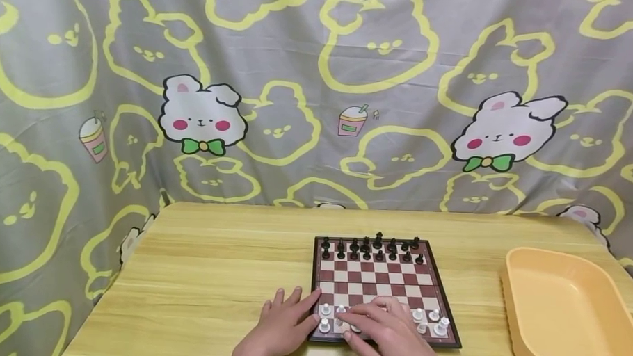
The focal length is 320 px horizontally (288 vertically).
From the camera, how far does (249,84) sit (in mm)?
592

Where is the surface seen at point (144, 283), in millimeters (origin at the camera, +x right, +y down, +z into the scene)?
(-329, 225, 605)

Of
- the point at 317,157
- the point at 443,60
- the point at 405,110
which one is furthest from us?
the point at 317,157

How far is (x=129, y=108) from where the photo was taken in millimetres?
627

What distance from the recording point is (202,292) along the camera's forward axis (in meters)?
0.590

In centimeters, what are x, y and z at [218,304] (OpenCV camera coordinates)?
(-17.6, 25.3, 56.8)

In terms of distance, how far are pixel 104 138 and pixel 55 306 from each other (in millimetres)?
296

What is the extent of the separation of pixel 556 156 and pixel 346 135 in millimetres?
433

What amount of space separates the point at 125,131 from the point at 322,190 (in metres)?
0.429

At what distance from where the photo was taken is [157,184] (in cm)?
75.8

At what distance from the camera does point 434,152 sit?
0.688 meters

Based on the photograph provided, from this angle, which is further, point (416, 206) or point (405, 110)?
point (416, 206)

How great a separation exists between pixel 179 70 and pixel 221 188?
0.304 m

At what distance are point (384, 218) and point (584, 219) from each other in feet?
1.500

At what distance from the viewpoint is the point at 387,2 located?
1.740ft

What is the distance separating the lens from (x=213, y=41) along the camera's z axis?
54.8 cm

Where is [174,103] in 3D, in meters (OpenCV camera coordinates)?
(-0.280, -0.163, 0.639)

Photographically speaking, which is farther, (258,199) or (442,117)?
(258,199)

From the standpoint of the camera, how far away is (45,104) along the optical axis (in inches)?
17.13

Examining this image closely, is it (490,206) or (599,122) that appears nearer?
(599,122)

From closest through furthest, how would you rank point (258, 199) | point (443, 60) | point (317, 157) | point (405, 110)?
point (443, 60) → point (405, 110) → point (317, 157) → point (258, 199)

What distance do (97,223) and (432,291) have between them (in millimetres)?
597

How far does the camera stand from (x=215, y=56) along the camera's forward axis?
1.860 ft
